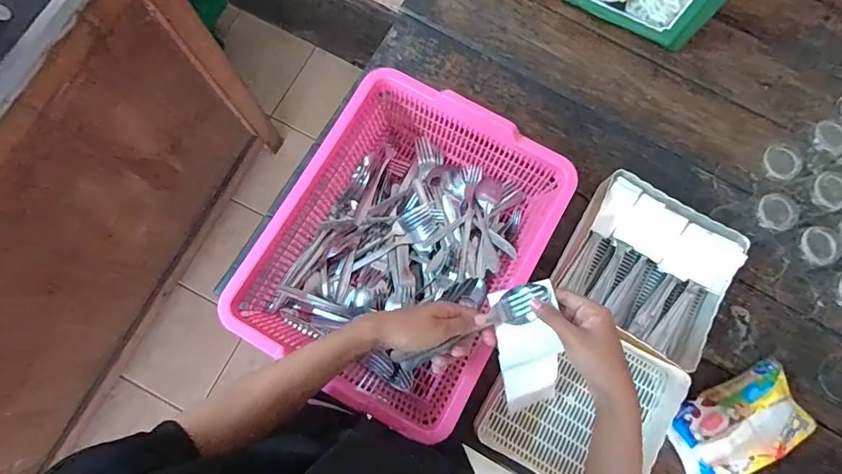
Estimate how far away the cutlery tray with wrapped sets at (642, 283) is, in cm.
63.0
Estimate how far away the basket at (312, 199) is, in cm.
60.0
